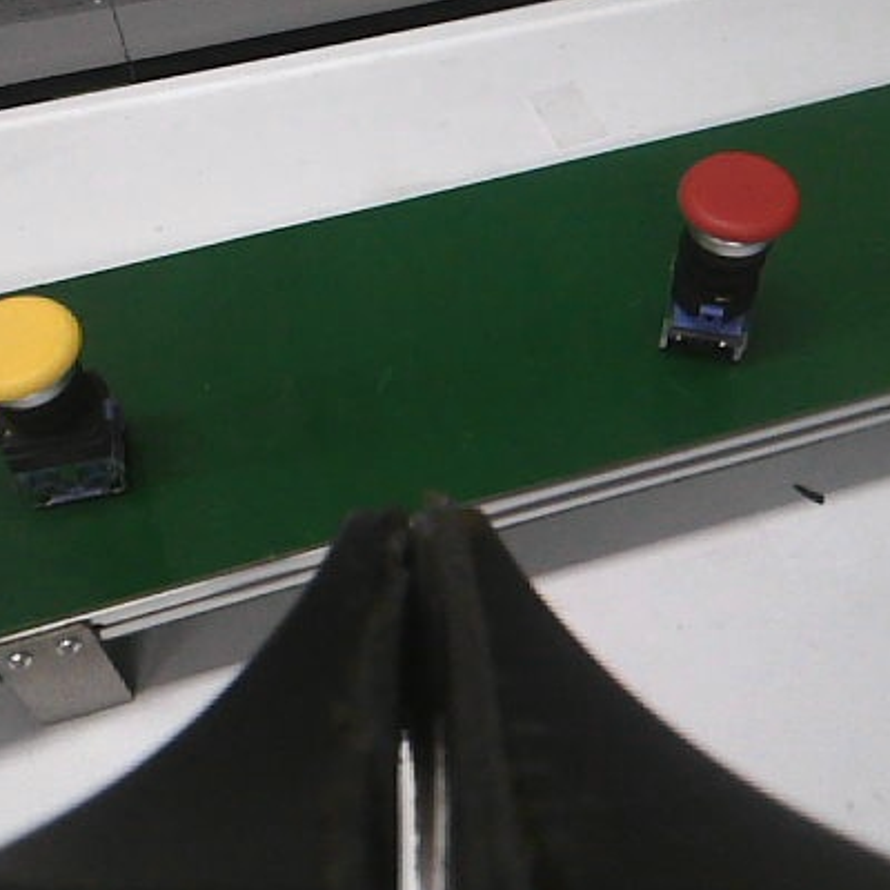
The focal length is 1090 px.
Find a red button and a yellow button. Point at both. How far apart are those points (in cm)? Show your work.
Red button: pixel (737, 196), depth ~ 34.4 cm
Yellow button: pixel (16, 348), depth ~ 33.0 cm
Difference across the image ~ 22.7 cm
Depth difference = 34.4 - 33.0 = 1.4 cm
Total distance = sqrt(difference across the image**2 + depth difference**2) = sqrt(22.7**2 + 1.4**2) = 22.7 cm
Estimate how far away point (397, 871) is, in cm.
7.2
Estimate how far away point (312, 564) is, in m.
0.37
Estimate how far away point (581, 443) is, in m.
0.38
